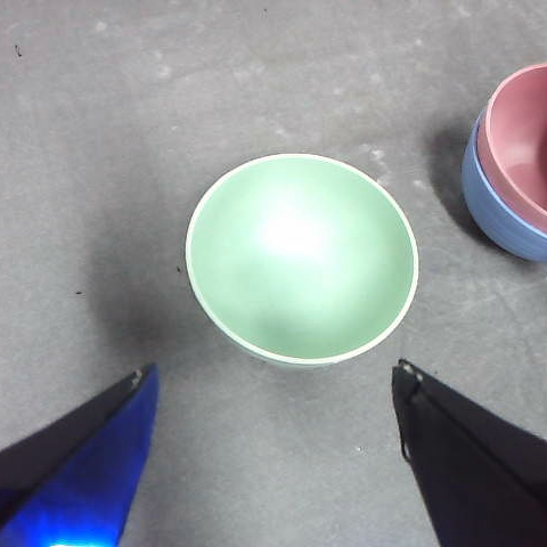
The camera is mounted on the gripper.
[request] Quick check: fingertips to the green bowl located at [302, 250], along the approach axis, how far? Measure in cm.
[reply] 27.7 cm
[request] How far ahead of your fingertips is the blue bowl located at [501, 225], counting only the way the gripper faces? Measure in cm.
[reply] 25.4 cm
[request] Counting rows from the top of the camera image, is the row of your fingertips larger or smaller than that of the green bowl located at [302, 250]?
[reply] Larger
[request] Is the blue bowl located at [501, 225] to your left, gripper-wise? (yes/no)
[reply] No
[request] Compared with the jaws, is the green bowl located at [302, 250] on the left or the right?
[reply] Right
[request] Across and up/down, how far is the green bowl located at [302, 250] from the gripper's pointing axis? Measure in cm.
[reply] 2.1 cm right, 5.4 cm down
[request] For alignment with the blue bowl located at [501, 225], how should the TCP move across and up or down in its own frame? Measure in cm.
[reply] 16.5 cm right, 2.8 cm down
